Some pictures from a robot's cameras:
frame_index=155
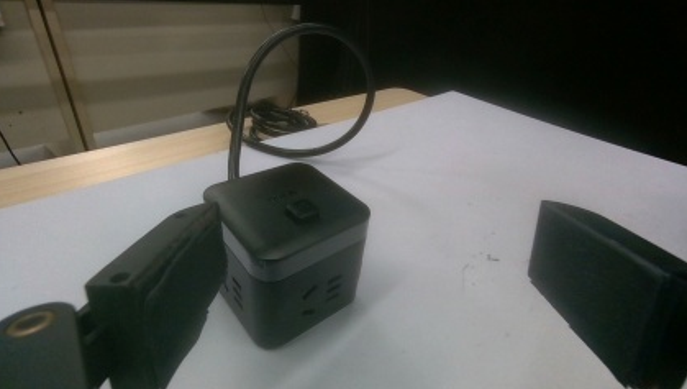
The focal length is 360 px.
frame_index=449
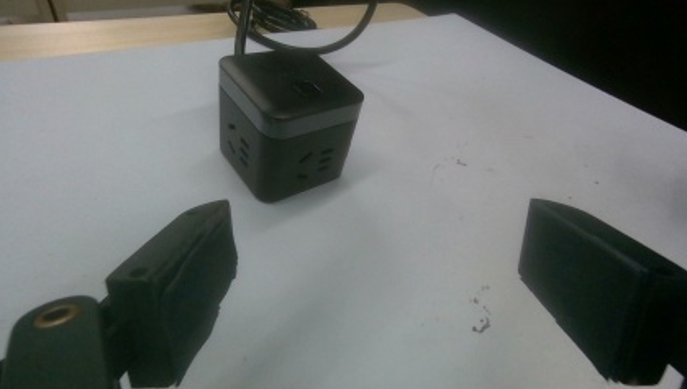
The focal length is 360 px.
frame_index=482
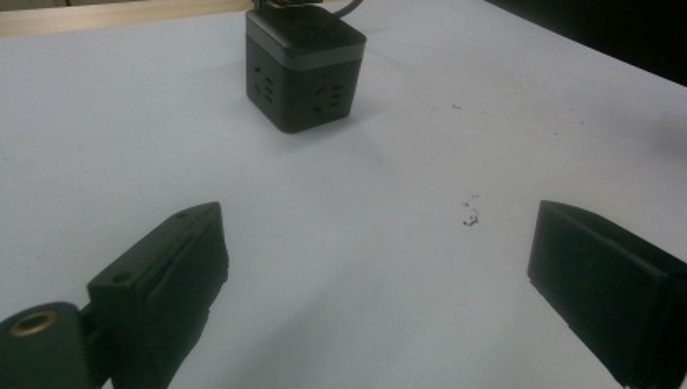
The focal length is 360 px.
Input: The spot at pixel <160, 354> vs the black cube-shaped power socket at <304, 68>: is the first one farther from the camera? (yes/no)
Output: no
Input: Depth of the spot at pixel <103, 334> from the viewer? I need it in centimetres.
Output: Maybe 5.9 cm.
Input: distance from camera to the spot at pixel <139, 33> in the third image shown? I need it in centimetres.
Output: Around 29.1 cm.
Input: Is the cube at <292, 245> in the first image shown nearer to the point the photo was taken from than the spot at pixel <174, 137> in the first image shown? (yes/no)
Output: yes
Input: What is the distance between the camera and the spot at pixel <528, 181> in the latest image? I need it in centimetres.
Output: Somewhere near 24.7 cm.
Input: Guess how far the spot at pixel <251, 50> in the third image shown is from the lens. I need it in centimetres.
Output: Around 22.4 cm.
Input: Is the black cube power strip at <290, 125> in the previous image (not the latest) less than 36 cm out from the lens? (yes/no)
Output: yes
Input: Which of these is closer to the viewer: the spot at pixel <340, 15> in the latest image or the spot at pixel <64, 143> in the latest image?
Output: Should be the spot at pixel <64, 143> in the latest image.
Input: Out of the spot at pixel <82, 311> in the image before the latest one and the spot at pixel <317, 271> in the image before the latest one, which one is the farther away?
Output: My answer is the spot at pixel <317, 271> in the image before the latest one.
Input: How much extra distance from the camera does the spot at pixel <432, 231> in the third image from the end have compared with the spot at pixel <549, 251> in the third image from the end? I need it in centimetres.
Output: About 15.9 cm further away.
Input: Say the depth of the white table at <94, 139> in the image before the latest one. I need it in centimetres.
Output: It's roughly 20.2 cm from the lens.
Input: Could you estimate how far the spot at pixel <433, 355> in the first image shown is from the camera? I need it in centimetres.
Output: Estimated at 16.8 cm.
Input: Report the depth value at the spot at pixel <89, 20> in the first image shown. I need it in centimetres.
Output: 111.3 cm.
